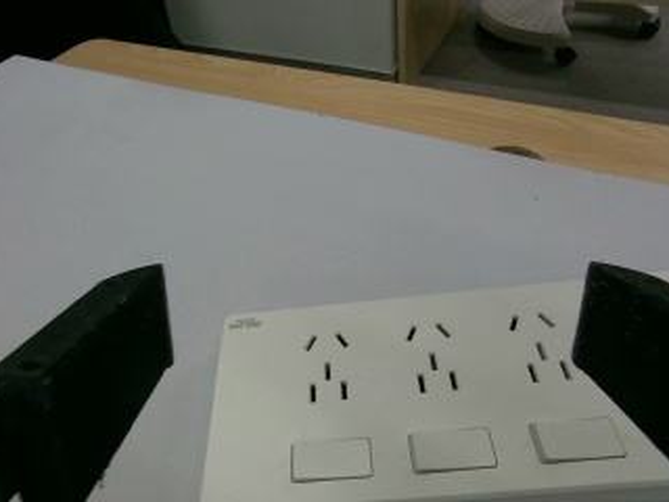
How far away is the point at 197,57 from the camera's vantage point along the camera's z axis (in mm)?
505

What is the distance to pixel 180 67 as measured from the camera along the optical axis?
49.3 cm

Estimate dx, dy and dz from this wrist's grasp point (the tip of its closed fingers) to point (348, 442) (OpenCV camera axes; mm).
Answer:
(-3, 65, 56)

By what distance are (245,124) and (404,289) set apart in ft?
0.674

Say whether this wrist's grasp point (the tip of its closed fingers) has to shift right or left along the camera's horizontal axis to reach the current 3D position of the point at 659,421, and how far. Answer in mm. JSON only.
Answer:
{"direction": "right", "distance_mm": 48}

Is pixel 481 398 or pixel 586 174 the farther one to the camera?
pixel 586 174

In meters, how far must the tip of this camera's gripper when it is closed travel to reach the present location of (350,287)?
0.134

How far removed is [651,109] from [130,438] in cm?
154.7

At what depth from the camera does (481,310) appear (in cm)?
19.9

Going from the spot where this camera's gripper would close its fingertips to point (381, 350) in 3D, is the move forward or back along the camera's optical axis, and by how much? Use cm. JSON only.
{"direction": "forward", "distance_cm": 8.0}

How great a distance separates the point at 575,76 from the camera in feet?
4.720

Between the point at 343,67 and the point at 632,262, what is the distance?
1.416m

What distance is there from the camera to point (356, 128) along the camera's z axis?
13.52 inches

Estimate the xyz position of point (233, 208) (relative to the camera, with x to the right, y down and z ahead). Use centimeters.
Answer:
(-6.7, -2.8, 30.0)

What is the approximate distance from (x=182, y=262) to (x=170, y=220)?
0.041 meters

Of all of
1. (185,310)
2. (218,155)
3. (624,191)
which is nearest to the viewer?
(185,310)

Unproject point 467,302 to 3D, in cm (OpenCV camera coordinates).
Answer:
(5.9, 2.3, 20.3)

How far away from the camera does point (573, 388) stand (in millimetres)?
173

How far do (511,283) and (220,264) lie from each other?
162mm

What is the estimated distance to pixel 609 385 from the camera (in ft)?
0.292

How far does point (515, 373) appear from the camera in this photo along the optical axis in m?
0.179

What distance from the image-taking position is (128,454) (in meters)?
0.198

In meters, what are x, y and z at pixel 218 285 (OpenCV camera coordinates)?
(-0.066, 0.020, 0.258)

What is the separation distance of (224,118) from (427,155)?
17.3 cm

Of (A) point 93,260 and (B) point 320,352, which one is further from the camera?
(A) point 93,260

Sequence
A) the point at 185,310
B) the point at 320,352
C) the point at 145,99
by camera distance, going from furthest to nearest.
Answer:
the point at 145,99 → the point at 185,310 → the point at 320,352

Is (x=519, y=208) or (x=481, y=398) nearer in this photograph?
(x=481, y=398)
